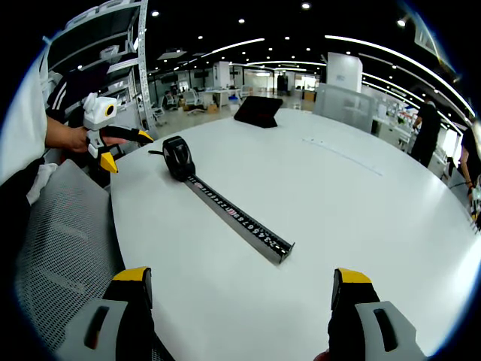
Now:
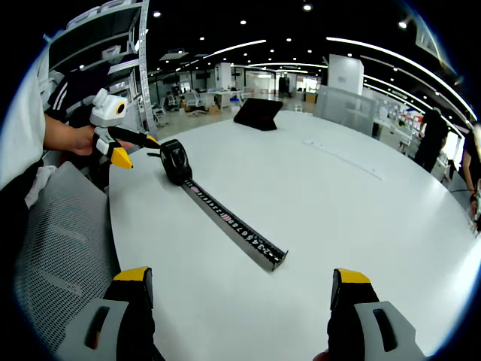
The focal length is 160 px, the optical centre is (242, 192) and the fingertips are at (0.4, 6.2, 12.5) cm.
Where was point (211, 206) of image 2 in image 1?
[216, 201]
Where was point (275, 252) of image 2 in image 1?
[282, 244]
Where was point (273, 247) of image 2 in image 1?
[279, 240]
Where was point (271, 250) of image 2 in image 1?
[278, 242]
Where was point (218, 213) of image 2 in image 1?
[223, 207]
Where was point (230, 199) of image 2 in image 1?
[234, 194]
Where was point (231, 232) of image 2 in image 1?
[237, 226]
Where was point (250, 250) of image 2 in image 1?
[257, 243]
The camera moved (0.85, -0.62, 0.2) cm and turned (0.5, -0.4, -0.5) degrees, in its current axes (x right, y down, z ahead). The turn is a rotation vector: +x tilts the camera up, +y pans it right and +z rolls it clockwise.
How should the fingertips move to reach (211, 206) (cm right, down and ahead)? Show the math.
In image 1: (216, 201)
Lens distortion: small
Without the rotation = (216, 201) rotated by (-0.5, 0.4, 0.5) degrees = (217, 202)
Parallax in x = 217 - 211 = 6 px, too small to triangulate
Depth ≈ 25.2 cm
Right of the camera ≈ -5.0 cm
Down from the camera ≈ 2.3 cm
Offset = (right, down, depth) - fingertips = (-5.0, 2.3, 25.2) - (0.4, 6.2, 12.5) = (-5.4, -3.9, 12.7) cm
Between the fingers? no
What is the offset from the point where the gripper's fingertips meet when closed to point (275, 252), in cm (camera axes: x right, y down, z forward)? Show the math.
In image 1: (282, 244)
Lens distortion: small
Without the rotation = (282, 244) rotated by (-0.5, 0.4, 0.5) degrees = (283, 246)
Parallax in x = 283 - 275 = 8 px, too small to triangulate
Depth ≈ 18.1 cm
Right of the camera ≈ 4.0 cm
Down from the camera ≈ 7.3 cm
Offset = (right, down, depth) - fingertips = (4.0, 7.3, 18.1) - (0.4, 6.2, 12.5) = (3.6, 1.1, 5.6) cm
Between the fingers? no
